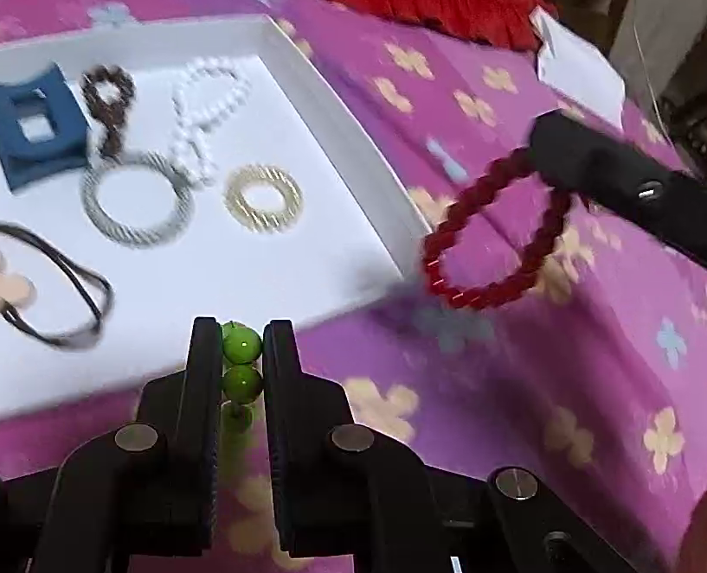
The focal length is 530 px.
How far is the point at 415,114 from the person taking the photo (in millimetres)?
373

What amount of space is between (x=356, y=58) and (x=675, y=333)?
1.079ft

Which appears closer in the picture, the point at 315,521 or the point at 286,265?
the point at 315,521

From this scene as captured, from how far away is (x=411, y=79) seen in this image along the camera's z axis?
0.396 m

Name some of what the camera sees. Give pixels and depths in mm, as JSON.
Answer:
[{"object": "purple floral sheet", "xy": [505, 407], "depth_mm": 272}]

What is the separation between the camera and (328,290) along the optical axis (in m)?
0.269

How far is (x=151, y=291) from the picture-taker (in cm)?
23.3

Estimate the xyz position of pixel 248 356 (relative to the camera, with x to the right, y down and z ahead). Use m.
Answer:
(-0.023, 0.016, 0.116)

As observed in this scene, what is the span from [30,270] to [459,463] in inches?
8.73

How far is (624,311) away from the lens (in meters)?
0.346

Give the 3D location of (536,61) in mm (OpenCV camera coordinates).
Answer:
(200, -222, 501)

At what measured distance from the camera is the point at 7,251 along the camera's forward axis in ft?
0.693

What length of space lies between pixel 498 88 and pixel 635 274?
0.652ft

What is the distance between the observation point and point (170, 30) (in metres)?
0.292

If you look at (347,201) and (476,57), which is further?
(476,57)

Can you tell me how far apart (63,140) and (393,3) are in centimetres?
33.2

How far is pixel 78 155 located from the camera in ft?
0.795

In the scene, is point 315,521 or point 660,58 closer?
point 315,521
